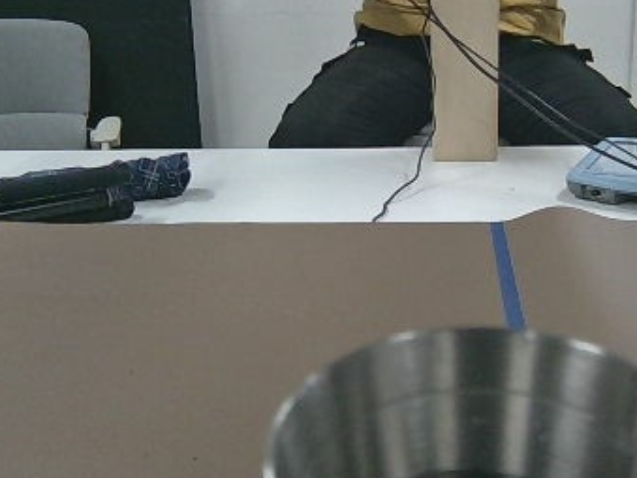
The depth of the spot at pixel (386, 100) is 1.49 m.
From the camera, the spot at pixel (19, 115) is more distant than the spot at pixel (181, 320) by 1.83 m.
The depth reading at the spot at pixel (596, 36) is 2.41 m.
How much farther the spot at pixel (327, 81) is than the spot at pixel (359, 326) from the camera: 1.03 m.
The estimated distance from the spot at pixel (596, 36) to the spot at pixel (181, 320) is 2.17 m.
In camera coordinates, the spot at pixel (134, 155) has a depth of 1.37 m.
